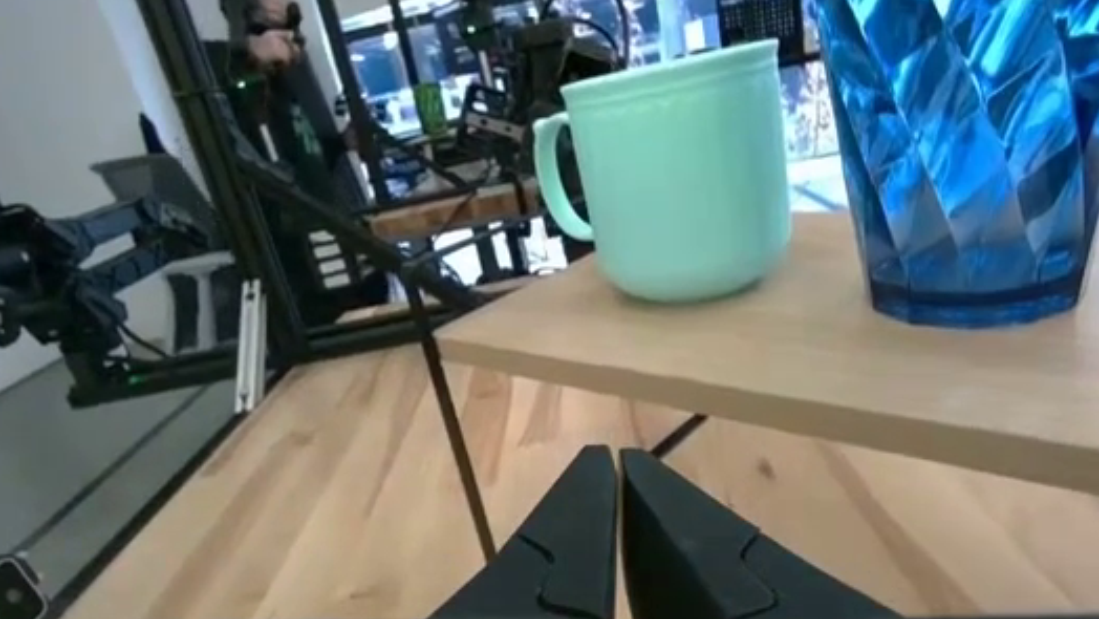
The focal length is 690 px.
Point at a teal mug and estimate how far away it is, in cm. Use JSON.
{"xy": [678, 120], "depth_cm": 23.3}
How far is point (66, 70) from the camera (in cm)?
348.3
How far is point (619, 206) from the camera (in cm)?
25.4
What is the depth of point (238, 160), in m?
0.709
